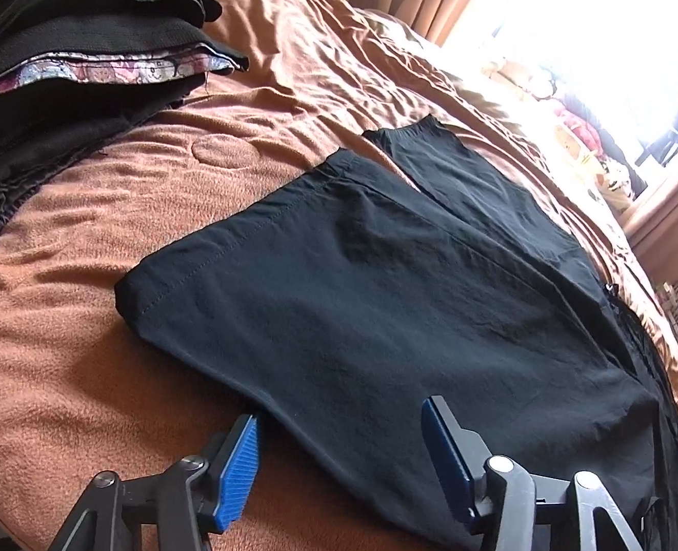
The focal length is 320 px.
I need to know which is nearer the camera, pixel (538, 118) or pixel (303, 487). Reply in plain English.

Between pixel (303, 487) and pixel (538, 118), the nearer to the camera turns out to be pixel (303, 487).

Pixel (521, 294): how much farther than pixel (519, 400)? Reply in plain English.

The extra depth of pixel (521, 294) over pixel (519, 400) is 6.2 cm.

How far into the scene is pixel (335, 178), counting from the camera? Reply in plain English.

Pixel (335, 178) is at a depth of 22.9 cm.

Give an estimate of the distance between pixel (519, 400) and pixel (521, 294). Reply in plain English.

Straight-line distance, pixel (519, 400) to pixel (521, 294): 9.5 cm.

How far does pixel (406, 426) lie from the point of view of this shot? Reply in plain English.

The distance from the camera to pixel (406, 426) is 12.2 cm.

